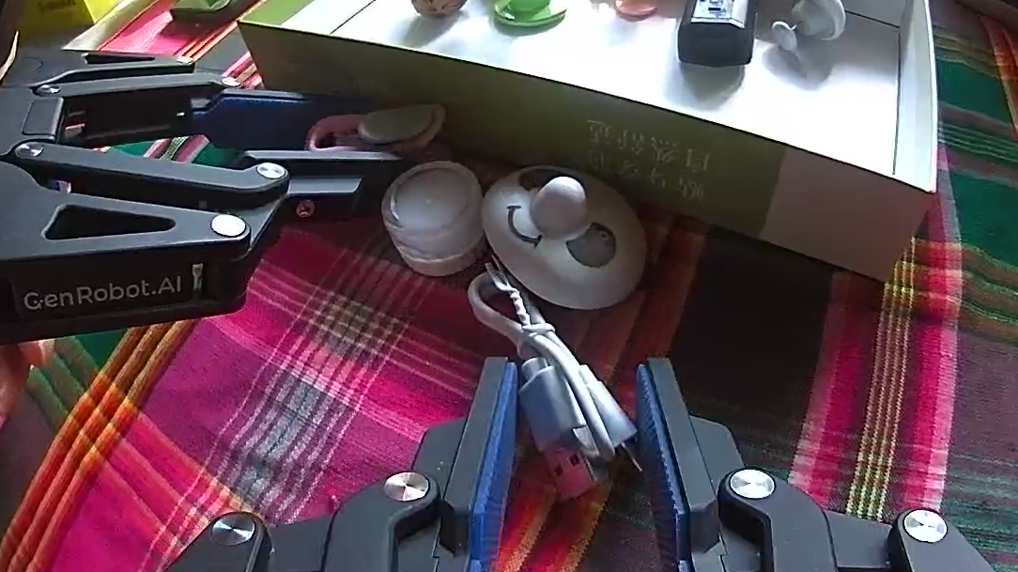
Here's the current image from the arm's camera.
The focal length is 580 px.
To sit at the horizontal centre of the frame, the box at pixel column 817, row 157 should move left.
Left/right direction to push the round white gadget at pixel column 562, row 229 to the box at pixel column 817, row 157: right.
